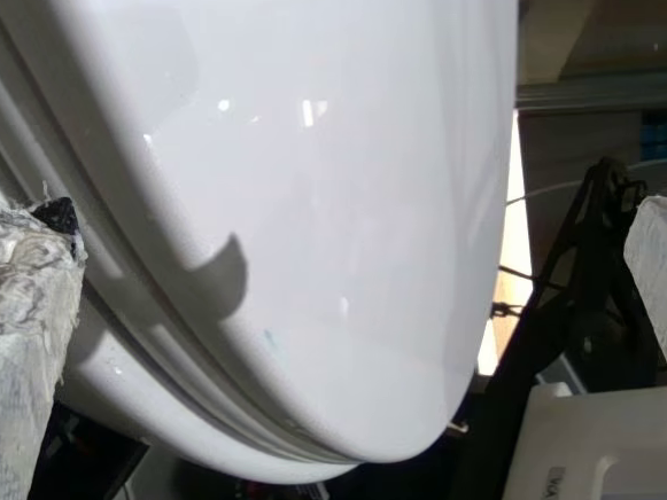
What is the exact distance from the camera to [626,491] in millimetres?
441

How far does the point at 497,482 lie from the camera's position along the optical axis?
0.447m

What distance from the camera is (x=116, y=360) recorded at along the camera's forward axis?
19.6 cm

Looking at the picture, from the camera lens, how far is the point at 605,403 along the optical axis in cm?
46.8

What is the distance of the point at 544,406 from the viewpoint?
48.9 centimetres

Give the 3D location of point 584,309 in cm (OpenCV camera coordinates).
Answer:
(19.4, 4.6, 58.6)

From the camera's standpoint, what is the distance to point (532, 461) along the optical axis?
0.447 metres

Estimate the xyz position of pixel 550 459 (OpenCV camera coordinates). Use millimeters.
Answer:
(128, 124, 444)

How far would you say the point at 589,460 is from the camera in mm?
428

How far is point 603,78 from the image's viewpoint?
55.81 inches

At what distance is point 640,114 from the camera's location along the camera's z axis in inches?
55.50

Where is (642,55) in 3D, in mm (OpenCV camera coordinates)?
(558, -351, 1378)
